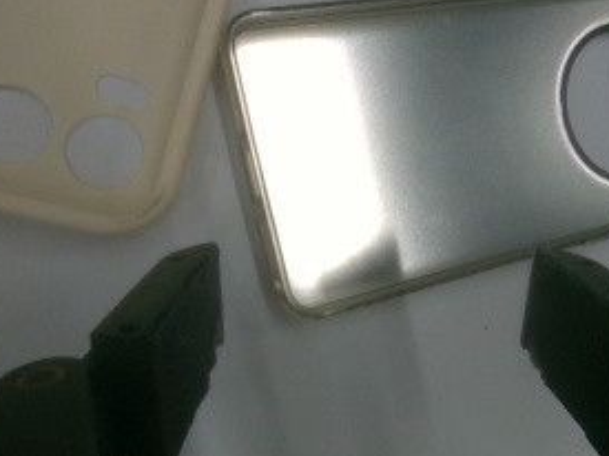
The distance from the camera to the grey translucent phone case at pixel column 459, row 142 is 14 centimeters.
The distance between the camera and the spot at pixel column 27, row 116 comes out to 11 centimeters.
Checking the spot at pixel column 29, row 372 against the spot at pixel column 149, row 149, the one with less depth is the spot at pixel column 29, row 372.
